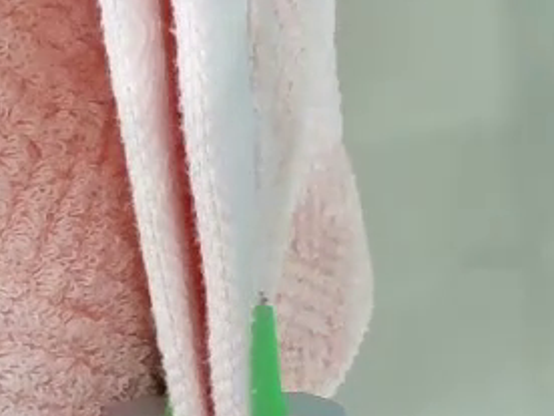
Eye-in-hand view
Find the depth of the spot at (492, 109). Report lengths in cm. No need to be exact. around 47 centimetres
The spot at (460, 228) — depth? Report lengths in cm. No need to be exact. around 50 centimetres
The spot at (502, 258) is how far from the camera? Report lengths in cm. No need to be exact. around 50 centimetres
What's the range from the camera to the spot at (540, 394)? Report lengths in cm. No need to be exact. around 53 centimetres
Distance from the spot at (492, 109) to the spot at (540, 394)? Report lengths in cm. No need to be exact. around 22 centimetres
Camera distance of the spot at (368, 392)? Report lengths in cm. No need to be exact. around 55 centimetres
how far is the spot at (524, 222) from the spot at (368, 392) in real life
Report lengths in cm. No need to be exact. around 18 centimetres
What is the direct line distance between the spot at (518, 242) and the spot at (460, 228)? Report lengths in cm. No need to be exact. around 4 centimetres
